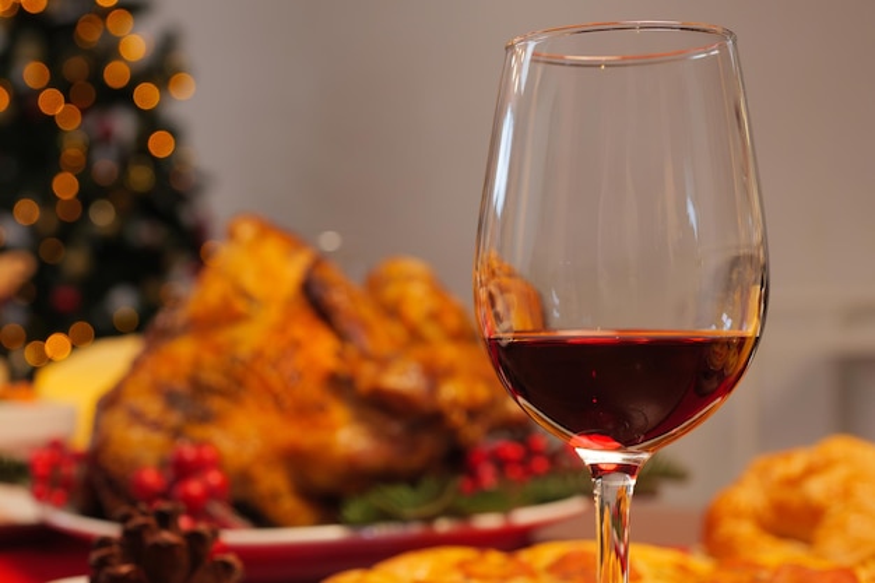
1. I'd like the distance from the camera to the orange food on platter seen at (299, 379). Answer in a sentence.
From the lens, the orange food on platter seen at (299, 379) is about 54.2 inches away.
2. Need to know the nearer one: the point at (642, 396) or the point at (116, 399). Answer in a sentence.
Checking the point at (642, 396) against the point at (116, 399), the one with less depth is the point at (642, 396).
3. In this picture, how far from the camera is the point at (622, 51)? Answer in a sentence.
The point at (622, 51) sits 35.3 inches from the camera.
4. What's the depth to the point at (608, 298)? Answer in a sentence.
Measured from the camera, the point at (608, 298) is 35.0 inches away.
5. How far is the orange food on platter seen at (299, 379) away from the point at (116, 399)? Answer in a sentence.
The distance of the orange food on platter seen at (299, 379) from the point at (116, 399) is about 5.7 inches.
